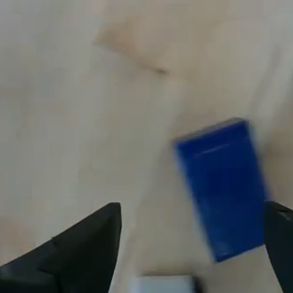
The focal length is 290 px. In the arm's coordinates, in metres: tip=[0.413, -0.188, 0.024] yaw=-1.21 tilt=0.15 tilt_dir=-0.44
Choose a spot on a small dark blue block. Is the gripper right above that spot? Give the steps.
Small dark blue block: pixel (222, 188)
Going straight down, the gripper lands at: (179, 185)
Gap right in the picture ≈ 0.017 m
Gap up in the picture ≈ 0.002 m
Picture right, in the arm's axes = (cos(yaw), sin(yaw)) = (cos(-1.21), sin(-1.21)) = (0.353, -0.936)
Picture up, in the arm's axes = (-sin(yaw), cos(yaw)) = (0.936, 0.353)
Move = gap right × picture right + gap up × picture up = 0.017 × (0.353, -0.936) + 0.002 × (0.936, 0.353) = (0.008, -0.015) m
Goal = tip + move = (0.413, -0.188) + (0.008, -0.015) = (0.421, -0.203) m
Distance to move = √(0.008² + (-0.015)²) = 0.017 m
Lined up (within 0.02 m)? 0.017 < 0.02, so yes
